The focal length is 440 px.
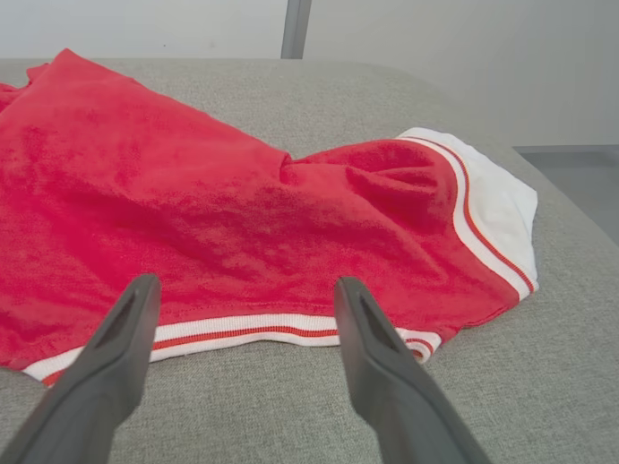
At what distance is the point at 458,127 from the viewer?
1.319ft

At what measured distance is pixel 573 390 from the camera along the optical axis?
8.93 inches

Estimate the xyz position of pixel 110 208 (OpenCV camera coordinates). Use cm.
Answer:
(-8.7, -1.0, 18.5)

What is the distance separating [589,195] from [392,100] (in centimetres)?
86.0

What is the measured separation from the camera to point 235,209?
198 mm

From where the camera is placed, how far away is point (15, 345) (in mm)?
164

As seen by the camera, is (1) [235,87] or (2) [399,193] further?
(1) [235,87]

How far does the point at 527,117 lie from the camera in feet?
3.156

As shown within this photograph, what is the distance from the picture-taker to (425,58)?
31.24 inches

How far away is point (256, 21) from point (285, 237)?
1.579 feet

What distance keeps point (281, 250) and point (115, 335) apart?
0.440 ft

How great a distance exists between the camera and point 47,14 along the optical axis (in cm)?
49.2

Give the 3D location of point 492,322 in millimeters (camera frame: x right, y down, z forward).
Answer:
(91, 45, 243)

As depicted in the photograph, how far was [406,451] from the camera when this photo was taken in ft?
0.241

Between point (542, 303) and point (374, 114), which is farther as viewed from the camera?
point (374, 114)

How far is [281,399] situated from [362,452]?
0.036m

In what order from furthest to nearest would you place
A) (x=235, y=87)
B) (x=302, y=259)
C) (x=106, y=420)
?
(x=235, y=87), (x=302, y=259), (x=106, y=420)

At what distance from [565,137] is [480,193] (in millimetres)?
905

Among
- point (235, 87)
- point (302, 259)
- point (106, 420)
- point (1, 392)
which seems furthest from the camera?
point (235, 87)

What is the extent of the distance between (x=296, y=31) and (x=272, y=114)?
37.2cm

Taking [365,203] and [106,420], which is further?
[365,203]

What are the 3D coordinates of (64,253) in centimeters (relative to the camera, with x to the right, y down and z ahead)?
(-10.5, 1.0, 18.0)

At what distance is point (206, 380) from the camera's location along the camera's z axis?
18.5 cm
